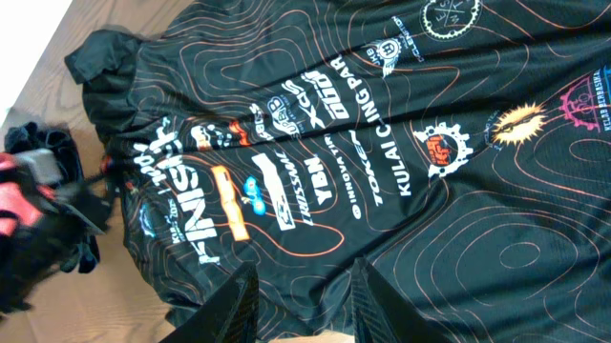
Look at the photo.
Ignoring sideways offset, the black fabric at (418,108) is ahead of the fingertips along the approach axis by 0.195 metres.
With the gripper as reference, the black fabric at (418,108) sits to the right.
In the wrist camera image, the vertical offset of the black fabric at (418,108) from the gripper's pointing line is 0.009 metres up.
